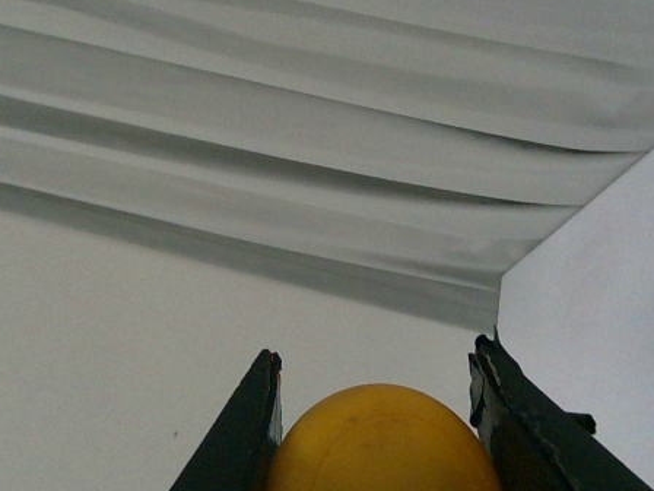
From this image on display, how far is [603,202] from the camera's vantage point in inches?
24.90

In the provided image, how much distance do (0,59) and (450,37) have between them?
0.43m

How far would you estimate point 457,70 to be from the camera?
48.0cm

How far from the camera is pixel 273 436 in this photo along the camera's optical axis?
0.290ft

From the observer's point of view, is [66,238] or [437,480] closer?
[437,480]

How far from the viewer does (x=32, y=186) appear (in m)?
0.82

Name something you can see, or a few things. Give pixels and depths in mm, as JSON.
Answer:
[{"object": "round yellow cap", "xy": [386, 485], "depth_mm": 78}]

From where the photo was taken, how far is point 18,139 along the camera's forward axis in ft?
2.29

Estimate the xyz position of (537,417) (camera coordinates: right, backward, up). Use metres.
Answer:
(0.029, -0.081, -0.024)

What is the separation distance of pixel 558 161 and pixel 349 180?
0.744 ft

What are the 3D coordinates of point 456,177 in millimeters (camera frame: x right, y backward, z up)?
(141, -639, 74)

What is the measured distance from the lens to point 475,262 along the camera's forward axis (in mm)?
849

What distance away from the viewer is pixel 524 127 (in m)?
0.54

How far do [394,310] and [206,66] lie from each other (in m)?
0.51

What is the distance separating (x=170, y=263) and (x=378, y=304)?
0.32m

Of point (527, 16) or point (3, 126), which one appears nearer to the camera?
point (527, 16)

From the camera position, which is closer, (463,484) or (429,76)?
(463,484)

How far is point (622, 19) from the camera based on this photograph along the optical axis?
399mm
